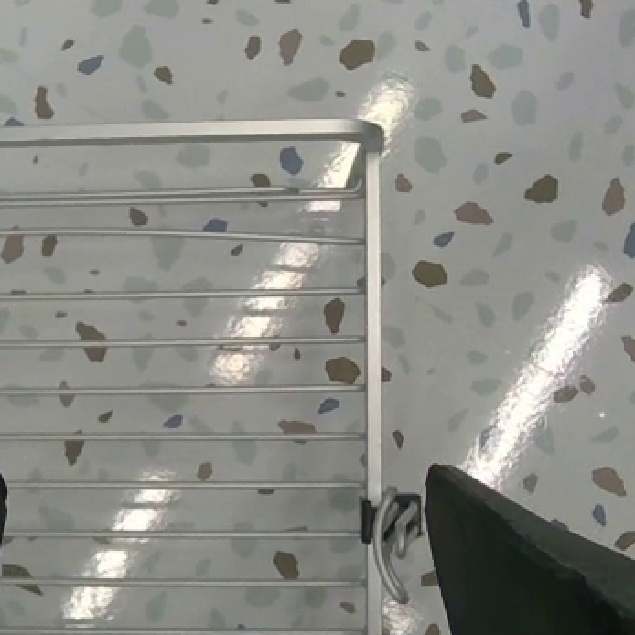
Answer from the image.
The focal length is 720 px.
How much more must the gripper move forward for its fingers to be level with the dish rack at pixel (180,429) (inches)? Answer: It's 6.0 inches.
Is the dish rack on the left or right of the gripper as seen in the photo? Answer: Easy: left.
